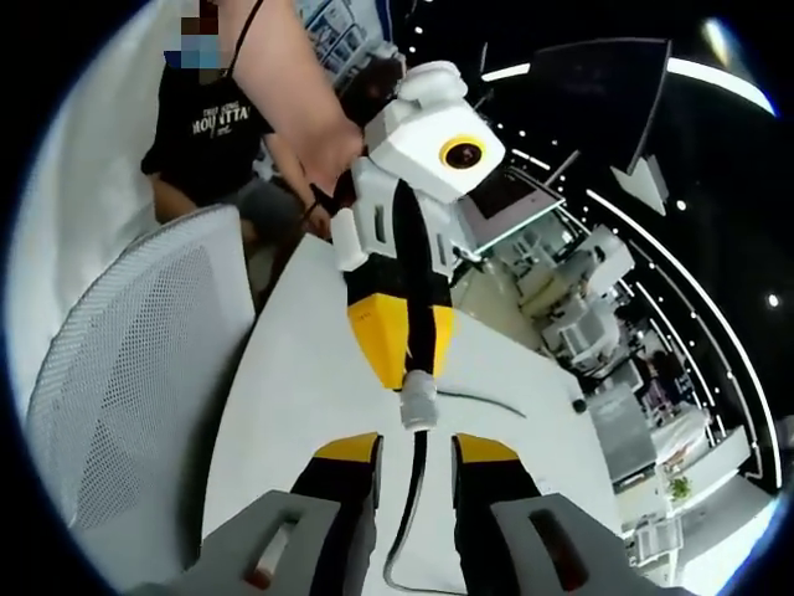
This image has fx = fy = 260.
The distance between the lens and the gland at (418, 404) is 4.9 in.
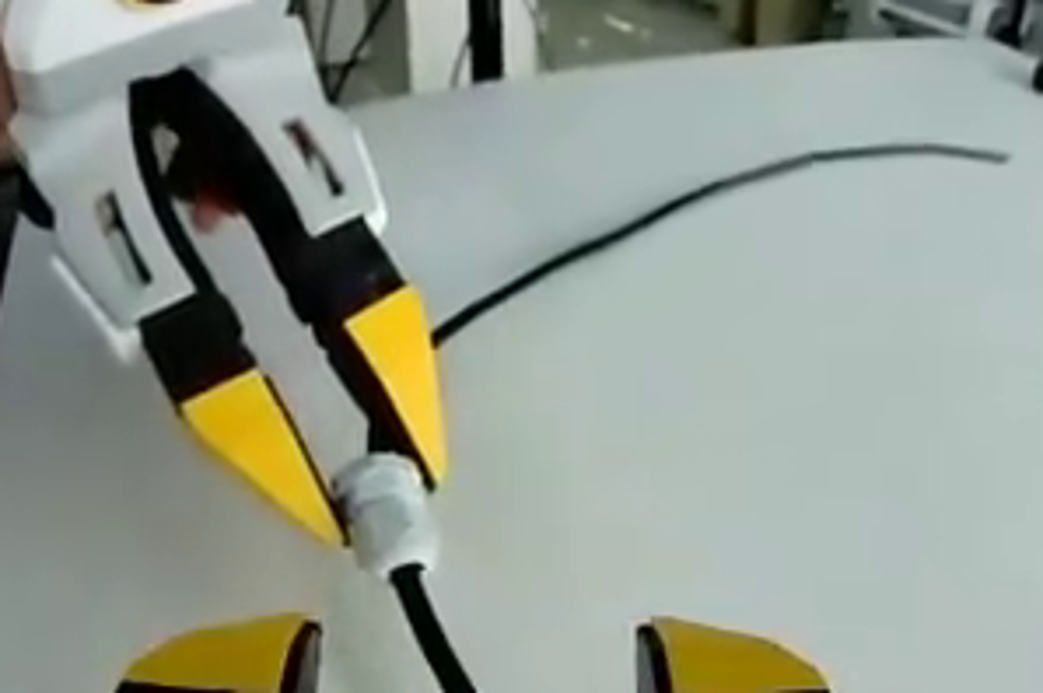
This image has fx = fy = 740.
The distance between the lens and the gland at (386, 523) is 6.4 in.
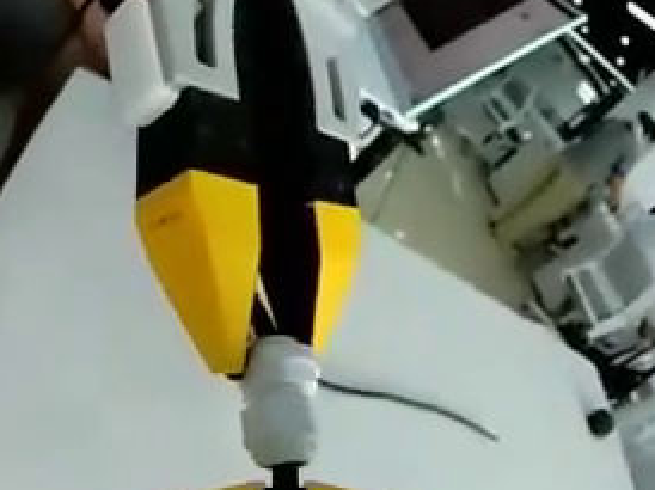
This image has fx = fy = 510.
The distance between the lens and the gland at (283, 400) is 4.6 in.
